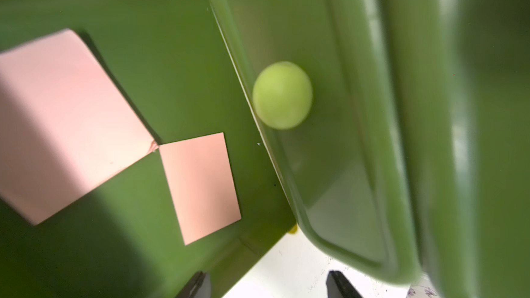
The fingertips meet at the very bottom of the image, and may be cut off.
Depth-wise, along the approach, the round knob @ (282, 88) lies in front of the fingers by 1.7 centimetres.
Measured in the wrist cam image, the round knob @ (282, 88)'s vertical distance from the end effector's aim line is 7.8 centimetres up.
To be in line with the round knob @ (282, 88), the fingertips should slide 0.6 centimetres to the right.
